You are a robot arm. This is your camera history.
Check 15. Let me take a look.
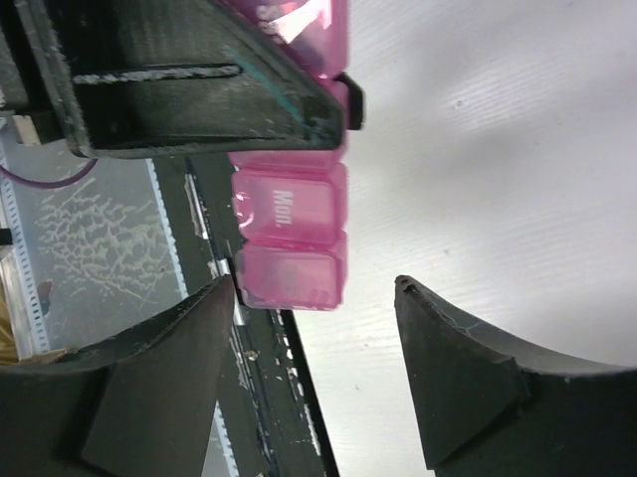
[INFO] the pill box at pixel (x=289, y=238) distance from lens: 14.2 centimetres
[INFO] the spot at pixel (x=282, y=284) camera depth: 15.3 centimetres
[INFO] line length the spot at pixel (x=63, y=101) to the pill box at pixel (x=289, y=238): 8.1 centimetres
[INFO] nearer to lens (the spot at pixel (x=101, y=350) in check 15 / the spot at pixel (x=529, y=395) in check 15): the spot at pixel (x=529, y=395) in check 15
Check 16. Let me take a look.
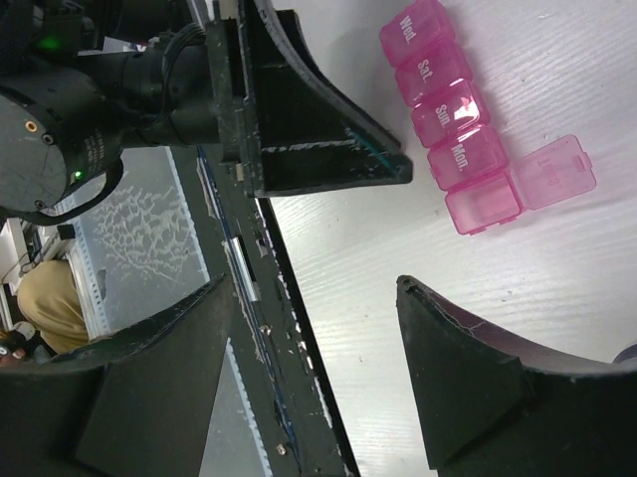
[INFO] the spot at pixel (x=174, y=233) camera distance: 47.9 centimetres
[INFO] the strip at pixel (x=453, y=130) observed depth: 22.4 centimetres
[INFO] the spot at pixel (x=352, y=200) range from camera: 30.4 centimetres
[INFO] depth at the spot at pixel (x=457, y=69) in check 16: 21.8 centimetres
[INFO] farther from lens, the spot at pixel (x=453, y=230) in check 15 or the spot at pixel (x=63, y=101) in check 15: the spot at pixel (x=453, y=230) in check 15
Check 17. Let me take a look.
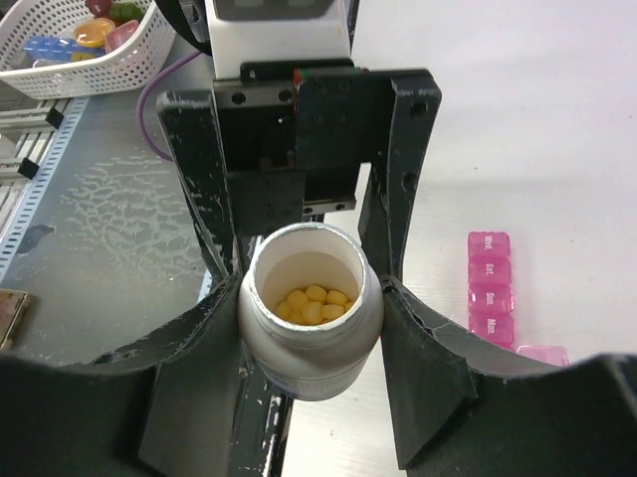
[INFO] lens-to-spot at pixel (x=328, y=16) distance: 15.2 centimetres
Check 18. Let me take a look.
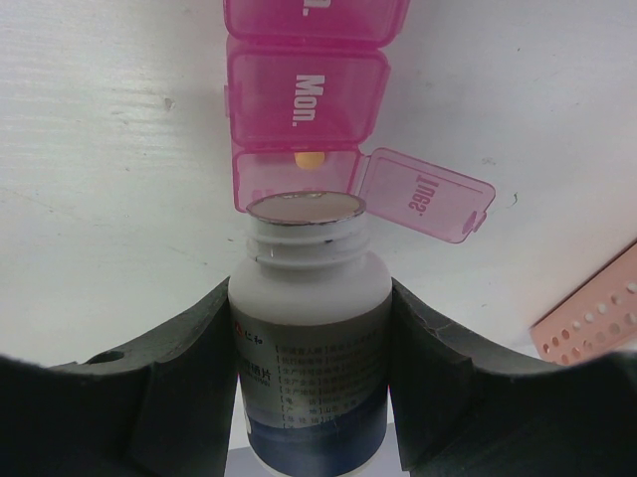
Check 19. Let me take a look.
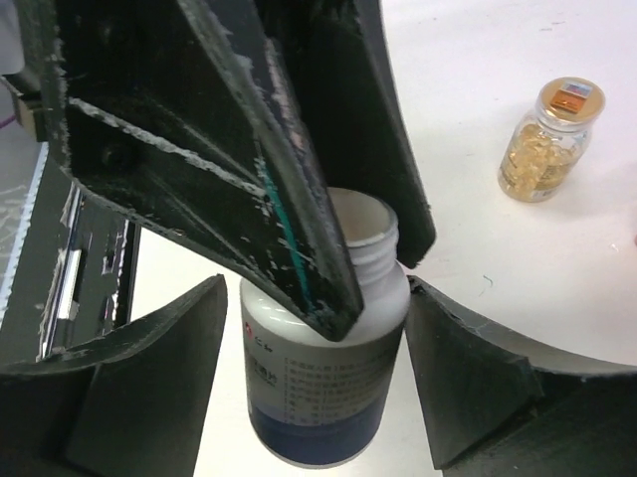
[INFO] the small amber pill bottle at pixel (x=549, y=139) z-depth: 26.5 centimetres
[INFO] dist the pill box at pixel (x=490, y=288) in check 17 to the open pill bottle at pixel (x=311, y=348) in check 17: 31.0 centimetres
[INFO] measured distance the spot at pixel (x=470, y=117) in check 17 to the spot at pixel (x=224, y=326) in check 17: 46.7 centimetres
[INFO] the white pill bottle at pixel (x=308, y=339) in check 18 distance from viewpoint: 9.8 centimetres
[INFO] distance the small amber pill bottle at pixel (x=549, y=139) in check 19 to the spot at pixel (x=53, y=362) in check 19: 30.0 centimetres
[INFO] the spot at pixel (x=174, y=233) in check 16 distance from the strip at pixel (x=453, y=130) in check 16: 36.5 centimetres
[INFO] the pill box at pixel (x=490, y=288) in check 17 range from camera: 37.1 centimetres
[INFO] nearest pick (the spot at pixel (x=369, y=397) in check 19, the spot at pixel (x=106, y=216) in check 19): the spot at pixel (x=369, y=397) in check 19
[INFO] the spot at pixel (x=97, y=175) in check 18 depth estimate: 12.9 centimetres
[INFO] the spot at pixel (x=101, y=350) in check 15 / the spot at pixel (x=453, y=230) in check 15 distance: 24.6 centimetres
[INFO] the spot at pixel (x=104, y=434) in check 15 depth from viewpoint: 6.2 centimetres
